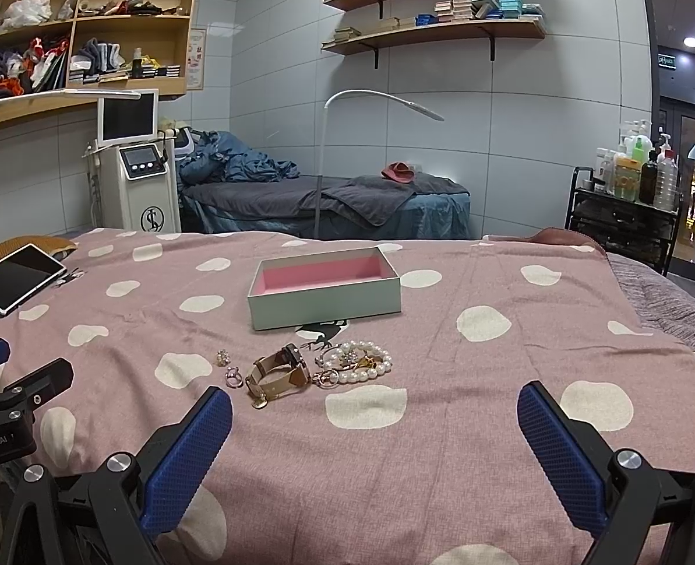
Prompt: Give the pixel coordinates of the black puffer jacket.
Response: There isn't a black puffer jacket in this view.

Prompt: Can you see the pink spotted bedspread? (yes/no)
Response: Yes

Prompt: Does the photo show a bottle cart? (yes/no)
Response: Yes

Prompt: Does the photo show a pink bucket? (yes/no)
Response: No

